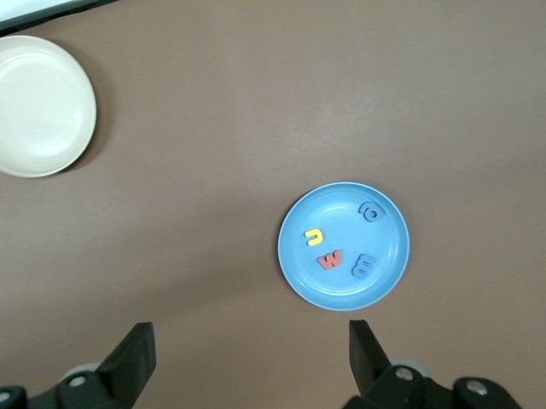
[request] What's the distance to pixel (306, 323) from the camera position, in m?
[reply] 0.535 metres
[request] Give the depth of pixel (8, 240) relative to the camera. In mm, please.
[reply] 521 millimetres
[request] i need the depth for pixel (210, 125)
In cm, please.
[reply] 50.3 centimetres
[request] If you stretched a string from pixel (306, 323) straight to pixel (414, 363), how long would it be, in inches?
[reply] 7.6 inches
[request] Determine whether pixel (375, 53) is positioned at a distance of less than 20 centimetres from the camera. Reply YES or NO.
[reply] NO
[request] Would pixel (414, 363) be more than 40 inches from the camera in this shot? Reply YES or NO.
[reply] NO
